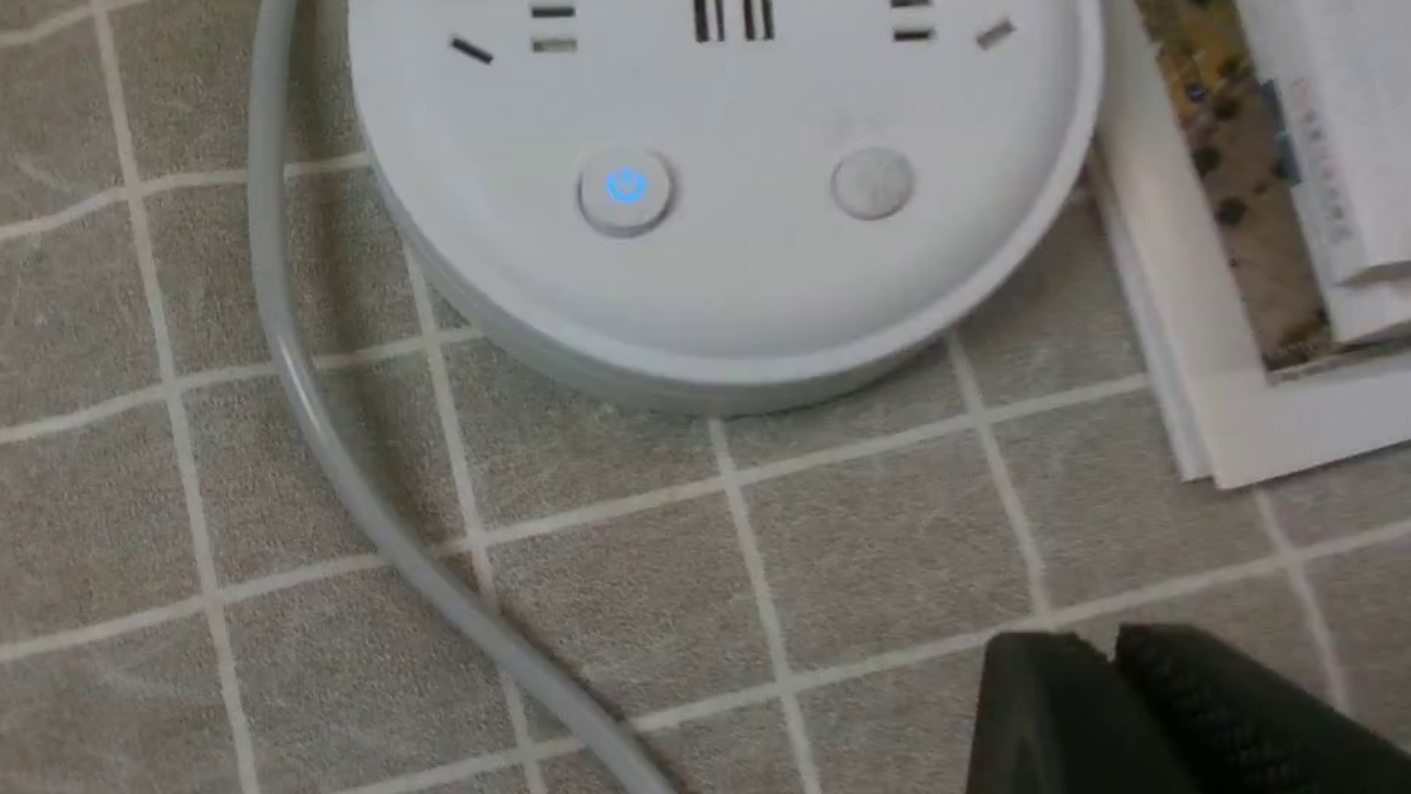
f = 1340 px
Query: Work out how far the round button at (624,194) is from the camera's viewpoint. Measure in centimetres. Use a full sentence.
Result: From where the picture was taken, the round button at (624,194) is about 22 centimeters away.
